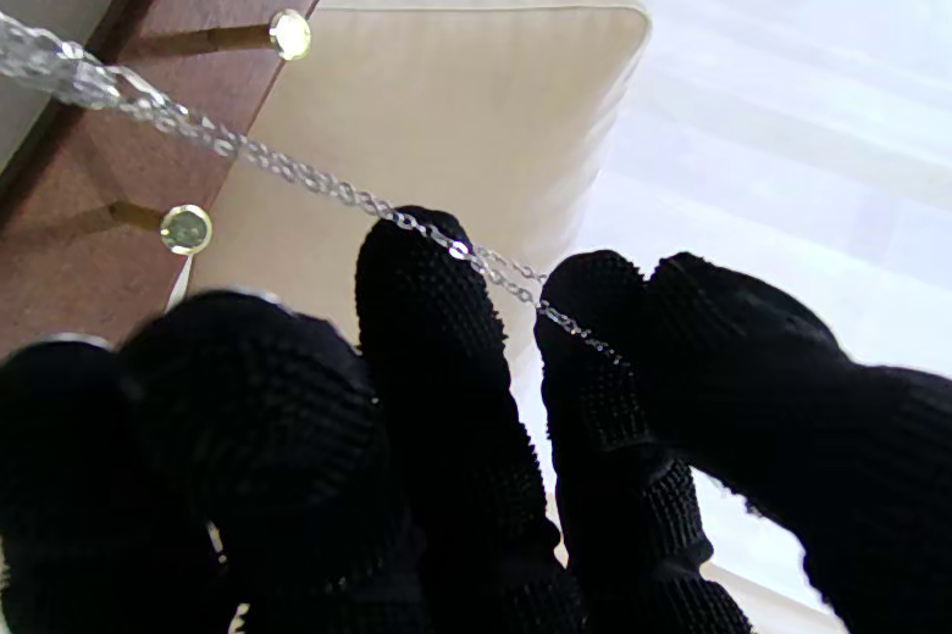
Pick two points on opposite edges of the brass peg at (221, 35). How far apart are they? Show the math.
True size ≈ 3.1 cm
Opposite edges: (167, 35), (310, 35)
Size in the image = 310 - 167 = 143 px
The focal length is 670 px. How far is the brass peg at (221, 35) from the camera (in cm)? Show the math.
Depth = focal length · true size / size in the image = 670 · 3.1 / 143 = 14.5 cm
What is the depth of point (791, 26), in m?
0.367
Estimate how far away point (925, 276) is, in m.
0.370
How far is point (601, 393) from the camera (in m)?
0.103
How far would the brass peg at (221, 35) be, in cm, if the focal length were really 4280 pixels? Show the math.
Depth = focal length · true size / size in the image = 4280 · 3.1 / 143 = 92.8 cm
